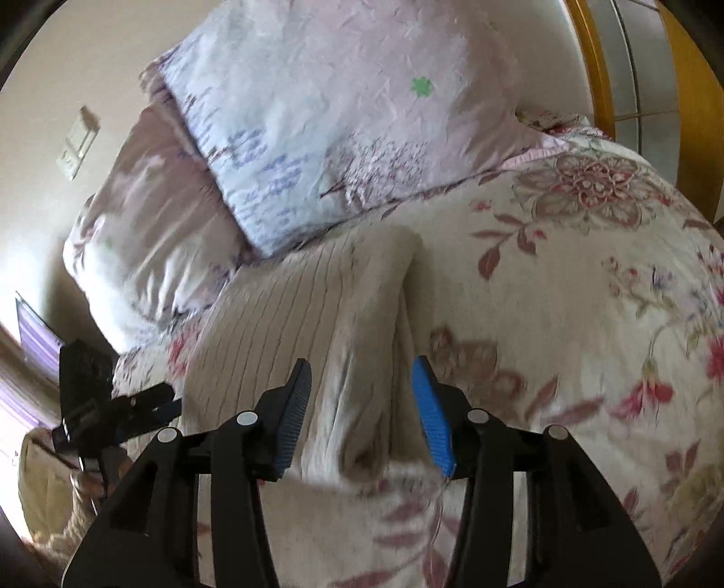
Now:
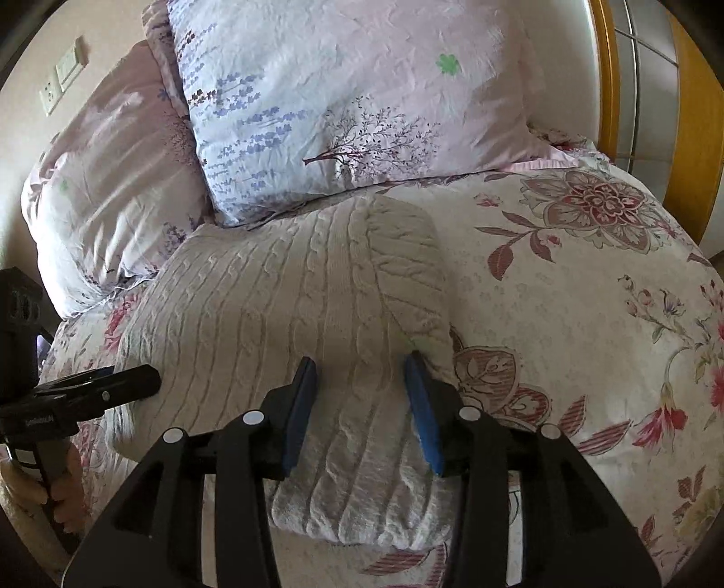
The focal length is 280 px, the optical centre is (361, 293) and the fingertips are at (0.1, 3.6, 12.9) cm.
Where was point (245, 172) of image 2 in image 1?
[270, 212]
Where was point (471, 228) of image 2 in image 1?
[464, 235]
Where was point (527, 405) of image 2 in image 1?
[504, 387]
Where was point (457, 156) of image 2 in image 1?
[449, 167]
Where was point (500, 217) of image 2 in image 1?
[491, 219]
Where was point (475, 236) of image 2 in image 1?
[468, 242]
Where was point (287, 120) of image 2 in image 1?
[295, 165]
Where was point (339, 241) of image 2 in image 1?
[334, 274]
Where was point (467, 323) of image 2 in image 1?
[458, 322]
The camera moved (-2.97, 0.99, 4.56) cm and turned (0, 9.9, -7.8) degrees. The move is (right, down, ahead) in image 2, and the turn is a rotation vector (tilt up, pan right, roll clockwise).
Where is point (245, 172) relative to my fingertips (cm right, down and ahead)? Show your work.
In image 1: (270, 212)
Lens distortion: too large to triangulate
Estimated depth ≈ 26.2 cm
Right of the camera ≈ -12.5 cm
Down from the camera ≈ -13.1 cm
Offset = (right, down, depth) - fingertips = (-12.5, -13.1, 26.2) - (0.1, 3.6, 12.9) = (-12.6, -16.7, 13.3) cm
Would the fingertips close on that exact spot? no
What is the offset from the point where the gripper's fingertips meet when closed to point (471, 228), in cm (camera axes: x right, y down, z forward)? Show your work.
In image 1: (464, 235)
Lens distortion: small
Without the rotation = (464, 235) rotated by (0, -9.9, 7.8) degrees = (418, 248)
Shift in x = 418 - 471 = -53 px
Pixels from centre = 418 - 361 = 57 px
Depth = (focal length × move right - pixels from centre × move ahead) / shift = (280 × (-2.97) - 57 × 4.56) / (-53) = (-831.6 - 259.92) / (-53) = -1091.52 / (-53) = 20.6 cm
Right of the camera ≈ 8.7 cm
Down from the camera ≈ -5.2 cm
Offset = (right, down, depth) - fingertips = (8.7, -5.2, 20.6) - (0.1, 3.6, 12.9) = (8.6, -8.8, 7.7) cm
Would the fingertips close on that exact spot? no
